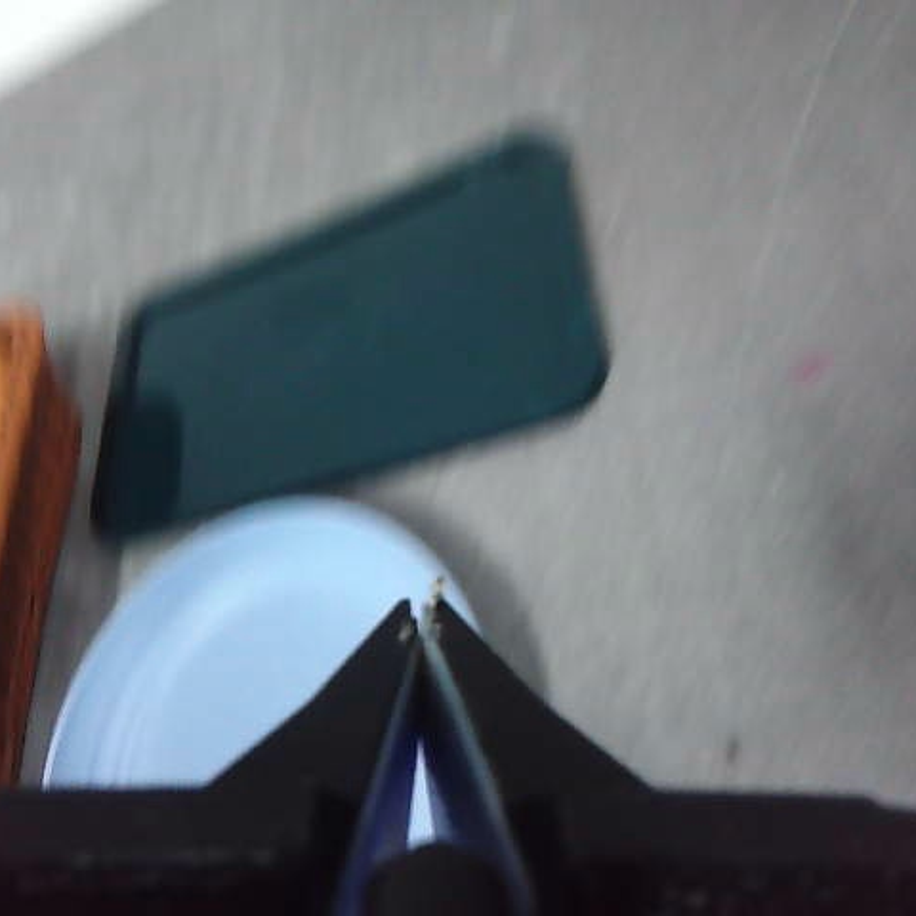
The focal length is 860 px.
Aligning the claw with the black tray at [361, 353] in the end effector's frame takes 2.8 centimeters left and 2.7 centimeters down.
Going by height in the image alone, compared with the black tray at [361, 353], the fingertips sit lower.
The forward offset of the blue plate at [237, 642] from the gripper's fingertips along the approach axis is 21.0 centimeters.
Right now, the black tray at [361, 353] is 28.3 centimeters from the gripper tips.
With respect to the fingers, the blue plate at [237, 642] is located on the left.
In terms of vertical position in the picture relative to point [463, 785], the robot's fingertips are further up.
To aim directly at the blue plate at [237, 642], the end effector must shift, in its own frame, down.
